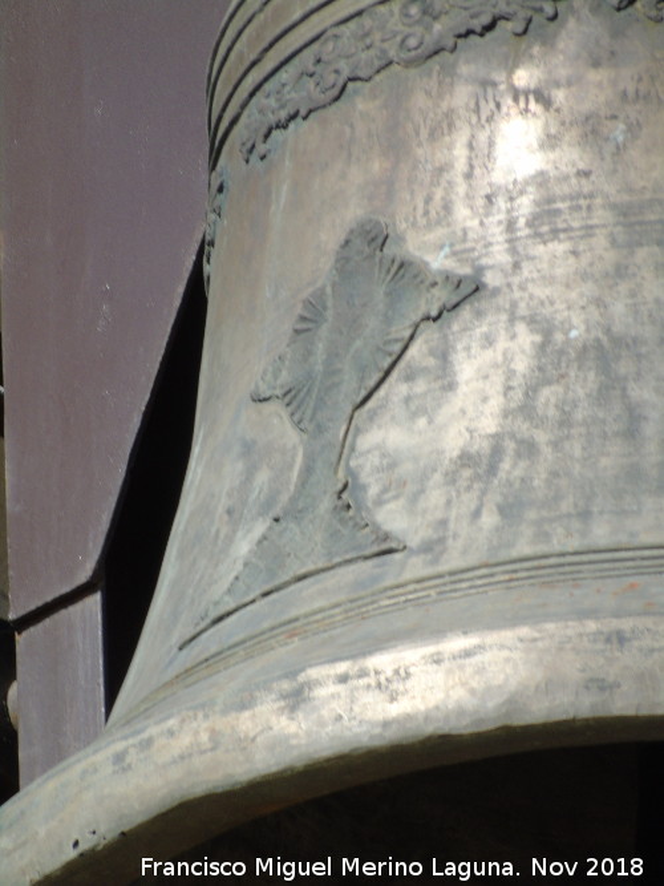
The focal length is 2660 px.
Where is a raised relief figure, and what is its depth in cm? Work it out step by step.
Location: (331, 401)
Opposite edges: (187, 640), (387, 226)
Span in the image = sqrt((387 - 187)^2 + (640 - 226)^2) = 460 px
Physical span: about 27.0 cm
Depth = focal length * physical span / span in the image = 2660 * 27.0 / 460 = 156.1 cm
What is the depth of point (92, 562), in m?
2.048
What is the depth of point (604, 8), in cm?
160.5
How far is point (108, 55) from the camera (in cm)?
224.4
